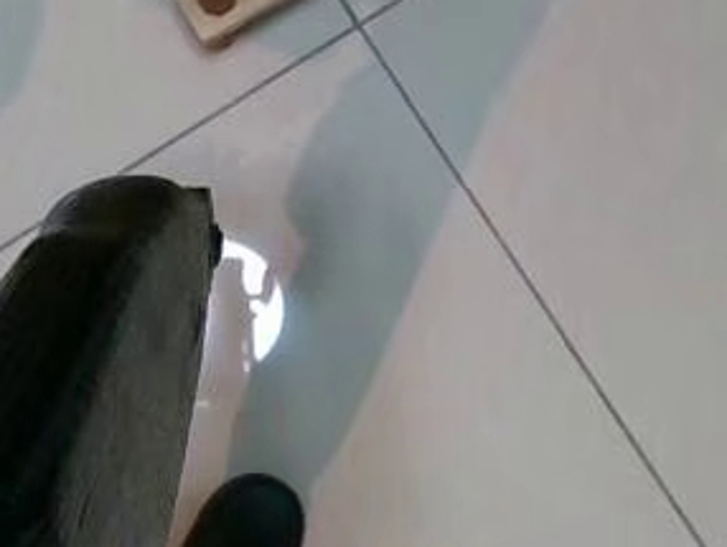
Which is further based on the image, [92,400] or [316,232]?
[316,232]

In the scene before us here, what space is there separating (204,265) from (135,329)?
0.027 metres

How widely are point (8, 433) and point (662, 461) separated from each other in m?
0.699

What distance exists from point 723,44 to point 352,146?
28.5 centimetres

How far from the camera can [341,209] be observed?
692mm

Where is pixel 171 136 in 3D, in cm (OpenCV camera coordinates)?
(-12.8, -9.1, 67.8)

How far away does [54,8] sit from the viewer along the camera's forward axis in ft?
2.187

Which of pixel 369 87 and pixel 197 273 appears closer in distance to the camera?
pixel 197 273

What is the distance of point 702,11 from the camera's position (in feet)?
2.363

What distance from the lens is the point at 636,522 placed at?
71.0cm

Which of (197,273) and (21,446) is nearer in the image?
(21,446)

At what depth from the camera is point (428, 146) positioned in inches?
27.46

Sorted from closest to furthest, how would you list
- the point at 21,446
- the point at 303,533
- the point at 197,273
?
the point at 21,446, the point at 197,273, the point at 303,533

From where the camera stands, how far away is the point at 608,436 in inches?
27.92

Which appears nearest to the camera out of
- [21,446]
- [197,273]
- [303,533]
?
[21,446]

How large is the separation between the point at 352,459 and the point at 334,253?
13.6 cm

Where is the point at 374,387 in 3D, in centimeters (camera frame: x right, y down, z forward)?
(0.8, 7.6, 69.4)

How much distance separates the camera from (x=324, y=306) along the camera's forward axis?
0.691 meters

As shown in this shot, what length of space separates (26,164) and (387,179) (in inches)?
9.37

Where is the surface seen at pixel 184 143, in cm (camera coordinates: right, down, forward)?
(-12.0, -8.6, 67.9)

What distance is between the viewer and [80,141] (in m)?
0.671

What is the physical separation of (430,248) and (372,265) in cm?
4.2

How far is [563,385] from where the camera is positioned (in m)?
0.706
